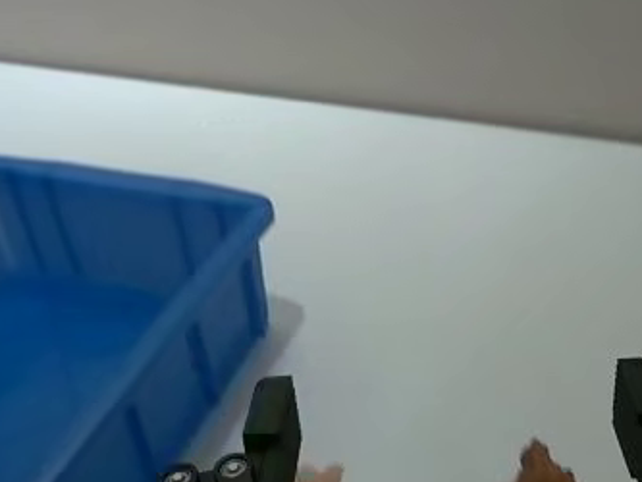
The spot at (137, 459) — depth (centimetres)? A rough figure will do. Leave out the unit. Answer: 30
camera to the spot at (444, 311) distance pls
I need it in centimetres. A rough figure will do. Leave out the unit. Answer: 40
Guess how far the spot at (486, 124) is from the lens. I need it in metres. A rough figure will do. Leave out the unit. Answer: 0.55
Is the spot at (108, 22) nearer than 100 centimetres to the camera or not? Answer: yes
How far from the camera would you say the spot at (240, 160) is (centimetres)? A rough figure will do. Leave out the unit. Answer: 54
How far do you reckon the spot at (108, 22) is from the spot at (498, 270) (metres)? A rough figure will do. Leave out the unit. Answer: 0.40
